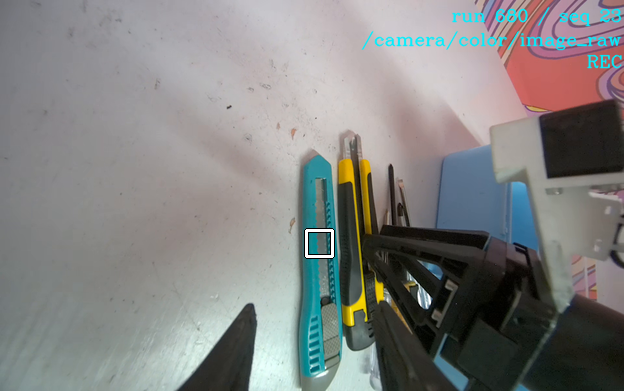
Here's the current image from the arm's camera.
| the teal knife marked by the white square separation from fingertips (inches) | 2.9 |
